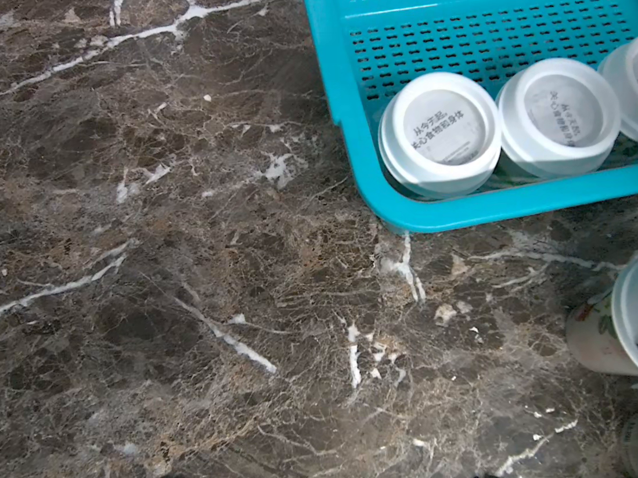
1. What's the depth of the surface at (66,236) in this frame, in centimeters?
The camera is 28.5 cm from the surface at (66,236).
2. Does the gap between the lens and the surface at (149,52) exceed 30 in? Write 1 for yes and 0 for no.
0
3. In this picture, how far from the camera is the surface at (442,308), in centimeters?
The camera is 27.2 cm from the surface at (442,308).
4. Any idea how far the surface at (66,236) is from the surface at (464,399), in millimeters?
Straight line: 297 mm.
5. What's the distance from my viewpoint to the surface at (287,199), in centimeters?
The depth is 29.8 cm.
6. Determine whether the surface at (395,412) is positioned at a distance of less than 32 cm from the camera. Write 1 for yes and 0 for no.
1
